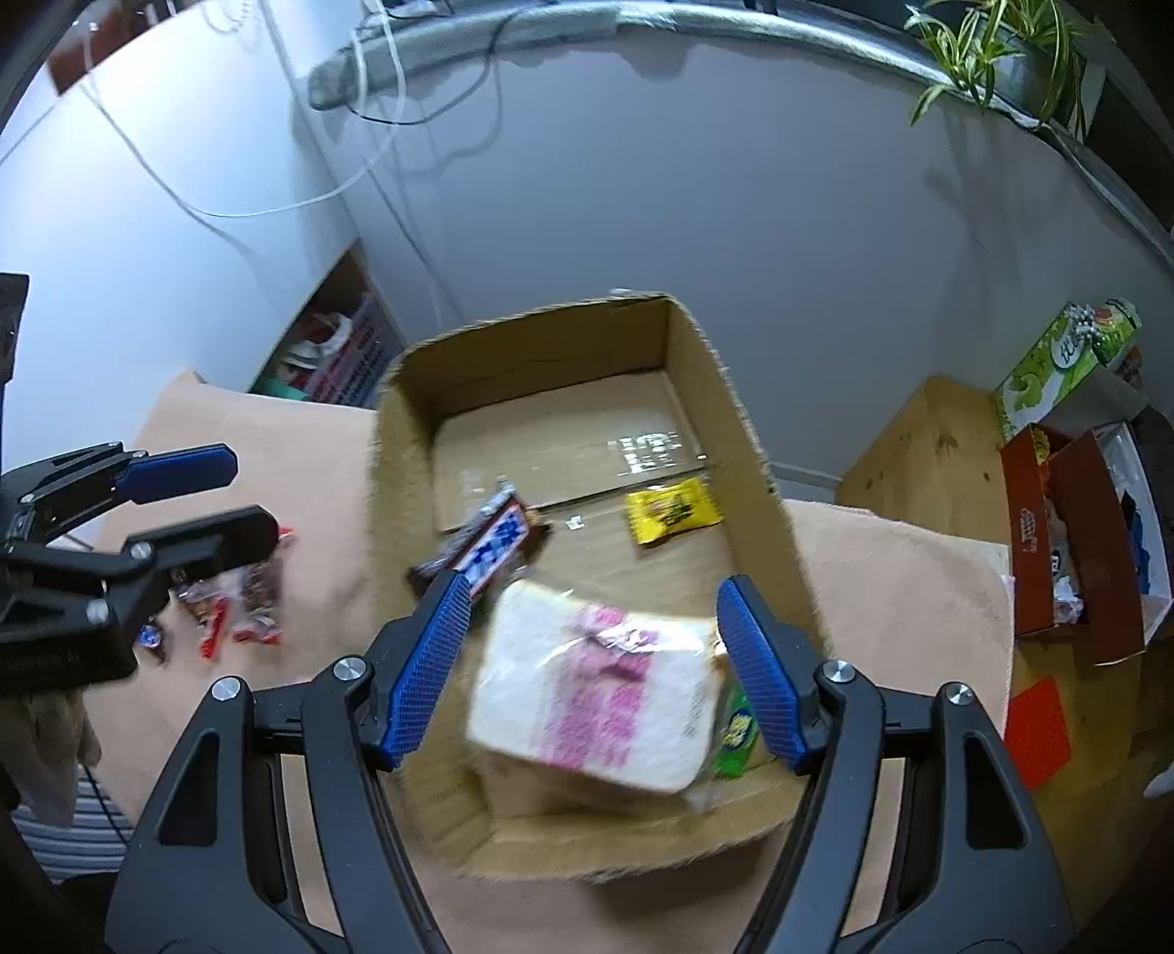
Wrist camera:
Of the yellow candy and the cardboard box, the more distant from the viewpoint is the yellow candy.
In camera coordinates, the chocolate bar has a depth of 0.208 m.
The bagged bread at (599, 698) and the green packet at (734, 734) sit about 0.071 m from each other.
Edge to edge, the yellow candy spans 0.027 m.
